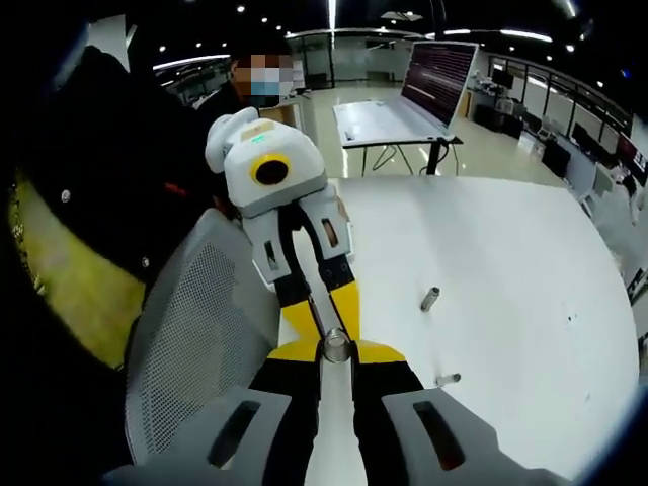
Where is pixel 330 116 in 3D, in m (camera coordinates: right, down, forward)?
(-0.036, -2.397, 3.440)

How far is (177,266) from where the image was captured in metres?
0.21

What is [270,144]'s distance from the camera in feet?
0.40

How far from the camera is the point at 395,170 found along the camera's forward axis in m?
2.04

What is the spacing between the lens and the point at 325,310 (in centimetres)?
31.7

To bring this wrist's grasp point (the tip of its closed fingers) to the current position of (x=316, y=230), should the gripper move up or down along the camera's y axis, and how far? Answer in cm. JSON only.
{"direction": "up", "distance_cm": 7.5}

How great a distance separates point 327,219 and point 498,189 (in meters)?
0.61

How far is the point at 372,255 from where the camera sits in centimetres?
37.8

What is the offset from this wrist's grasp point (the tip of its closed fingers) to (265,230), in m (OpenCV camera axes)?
(-0.059, -0.075, 0.044)

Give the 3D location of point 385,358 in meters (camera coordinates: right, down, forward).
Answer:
(0.023, 0.049, 0.083)

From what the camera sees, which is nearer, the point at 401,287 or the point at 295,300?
the point at 295,300

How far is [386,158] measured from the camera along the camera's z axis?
7.293 ft

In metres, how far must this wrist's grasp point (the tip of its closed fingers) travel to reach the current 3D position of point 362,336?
0.18

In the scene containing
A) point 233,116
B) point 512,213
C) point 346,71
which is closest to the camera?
point 233,116

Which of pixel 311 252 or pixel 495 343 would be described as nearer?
pixel 495 343

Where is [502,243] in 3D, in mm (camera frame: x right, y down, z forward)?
(375, -7, 363)

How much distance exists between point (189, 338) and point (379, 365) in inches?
9.10

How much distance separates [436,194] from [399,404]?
52.3cm

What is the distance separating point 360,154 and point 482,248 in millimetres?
2221

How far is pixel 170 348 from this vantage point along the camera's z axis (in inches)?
6.66

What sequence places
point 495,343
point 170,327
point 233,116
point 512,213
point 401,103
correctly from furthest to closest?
point 401,103, point 512,213, point 495,343, point 170,327, point 233,116

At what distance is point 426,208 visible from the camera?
45.0 cm

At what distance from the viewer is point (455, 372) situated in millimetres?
229

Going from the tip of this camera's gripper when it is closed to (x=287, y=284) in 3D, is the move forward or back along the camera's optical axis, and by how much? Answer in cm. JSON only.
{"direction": "forward", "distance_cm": 2.8}

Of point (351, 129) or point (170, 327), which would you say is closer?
point (170, 327)

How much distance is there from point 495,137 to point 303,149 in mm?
4734

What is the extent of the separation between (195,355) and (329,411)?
18.2 centimetres
